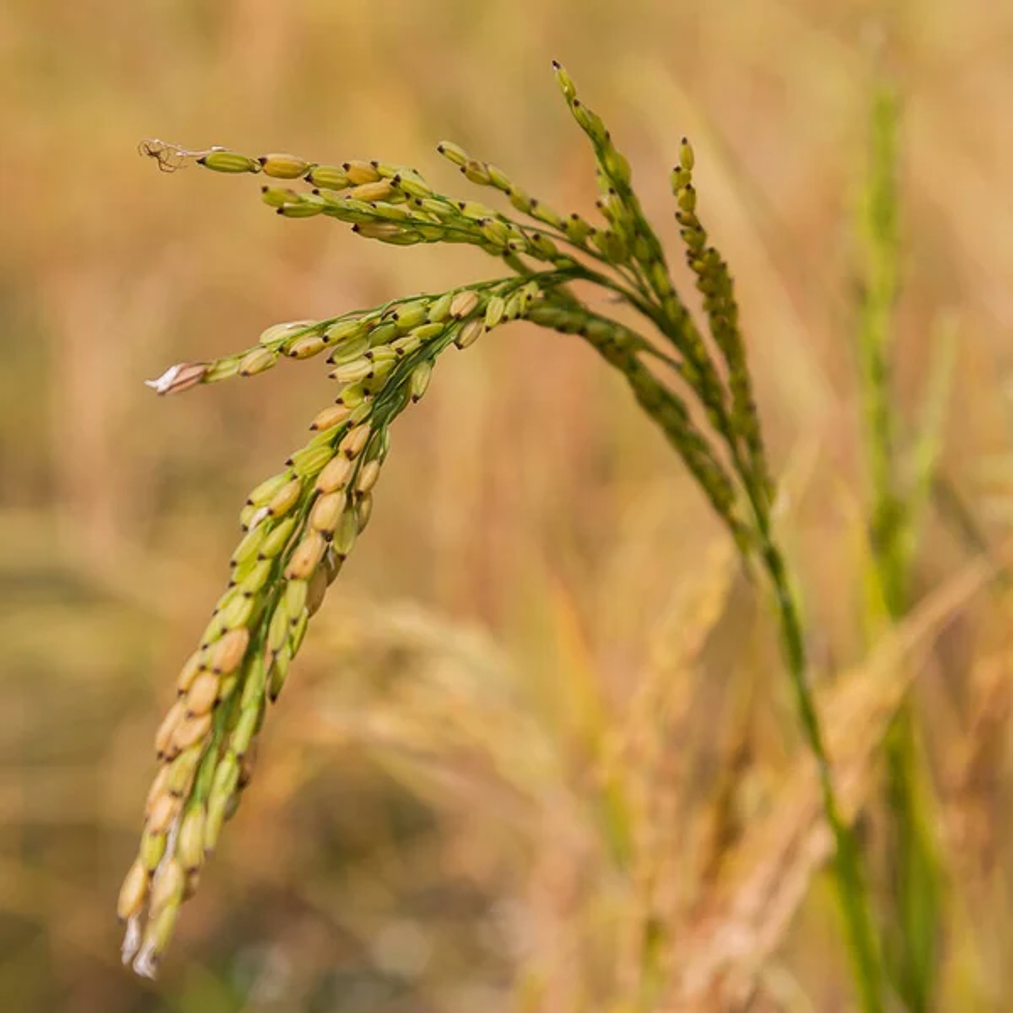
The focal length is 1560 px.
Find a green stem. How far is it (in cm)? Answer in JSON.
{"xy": [828, 792], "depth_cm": 23.0}
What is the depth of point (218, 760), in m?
0.167
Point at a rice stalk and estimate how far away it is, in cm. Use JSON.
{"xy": [357, 456], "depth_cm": 16.2}
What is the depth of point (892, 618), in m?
0.296
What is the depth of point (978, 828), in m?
0.299
